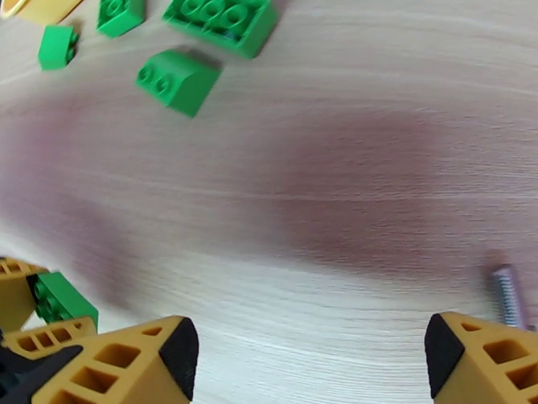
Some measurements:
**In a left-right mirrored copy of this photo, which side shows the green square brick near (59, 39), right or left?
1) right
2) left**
1)

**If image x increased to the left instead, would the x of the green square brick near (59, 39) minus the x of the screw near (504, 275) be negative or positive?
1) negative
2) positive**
2)

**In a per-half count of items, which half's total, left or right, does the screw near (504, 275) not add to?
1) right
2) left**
2)

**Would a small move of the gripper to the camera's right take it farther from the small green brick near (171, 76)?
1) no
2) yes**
2)

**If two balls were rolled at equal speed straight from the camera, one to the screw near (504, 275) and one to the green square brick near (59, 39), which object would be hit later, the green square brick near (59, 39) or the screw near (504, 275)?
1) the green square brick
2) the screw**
1)

